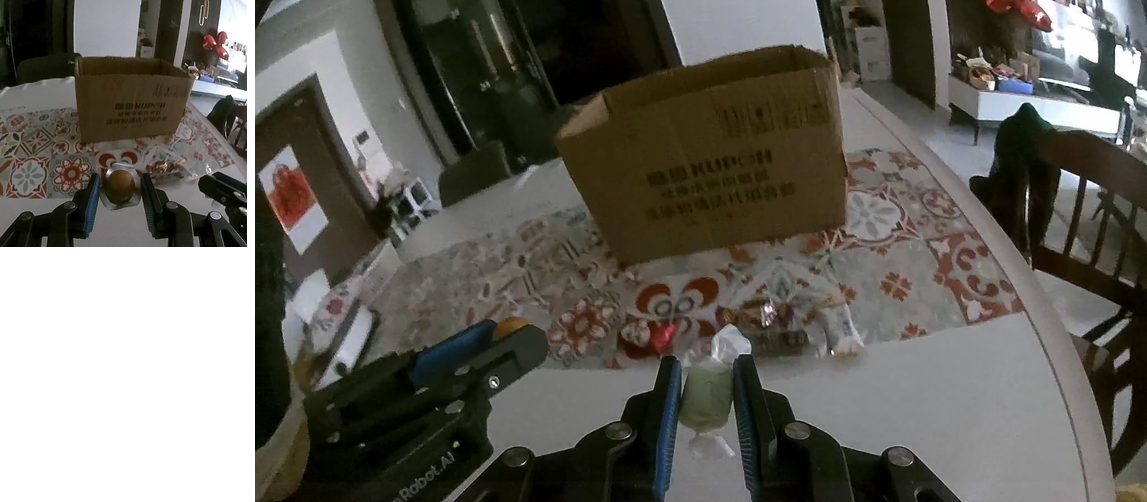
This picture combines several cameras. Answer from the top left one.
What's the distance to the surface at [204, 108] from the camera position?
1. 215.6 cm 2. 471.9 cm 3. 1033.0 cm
1

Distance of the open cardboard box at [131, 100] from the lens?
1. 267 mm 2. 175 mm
1

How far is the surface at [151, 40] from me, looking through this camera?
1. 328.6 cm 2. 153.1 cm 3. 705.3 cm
1

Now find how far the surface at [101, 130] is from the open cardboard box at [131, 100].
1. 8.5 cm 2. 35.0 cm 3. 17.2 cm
1

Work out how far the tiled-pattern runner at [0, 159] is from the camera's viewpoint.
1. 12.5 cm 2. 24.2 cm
2

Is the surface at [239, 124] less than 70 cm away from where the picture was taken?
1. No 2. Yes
1

